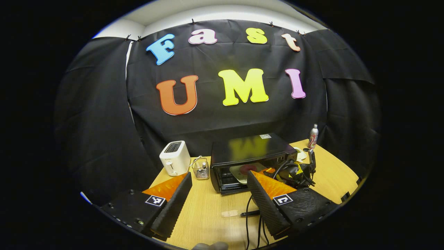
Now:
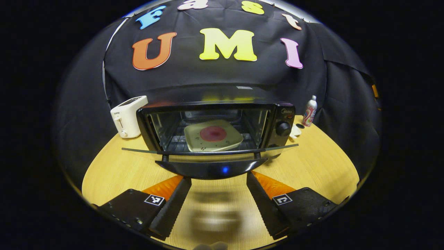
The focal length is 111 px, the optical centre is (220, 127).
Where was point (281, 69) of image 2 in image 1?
[288, 103]
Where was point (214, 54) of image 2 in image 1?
[234, 100]
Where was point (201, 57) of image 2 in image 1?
[224, 103]
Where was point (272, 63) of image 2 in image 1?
[281, 100]
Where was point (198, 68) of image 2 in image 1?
[222, 113]
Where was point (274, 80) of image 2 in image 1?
[283, 114]
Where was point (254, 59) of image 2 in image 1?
[266, 99]
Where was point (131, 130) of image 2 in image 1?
[180, 170]
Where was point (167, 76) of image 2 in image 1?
[198, 121]
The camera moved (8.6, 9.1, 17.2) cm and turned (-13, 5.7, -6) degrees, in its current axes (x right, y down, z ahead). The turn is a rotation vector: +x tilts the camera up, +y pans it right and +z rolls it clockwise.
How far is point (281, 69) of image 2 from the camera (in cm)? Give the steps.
Match in image 1: (288, 103)
Lens distortion: too large to triangulate
Estimated depth ≈ 51.2 cm
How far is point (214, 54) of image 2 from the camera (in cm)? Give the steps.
Match in image 1: (234, 100)
Lens distortion: too large to triangulate
Estimated depth ≈ 45.4 cm
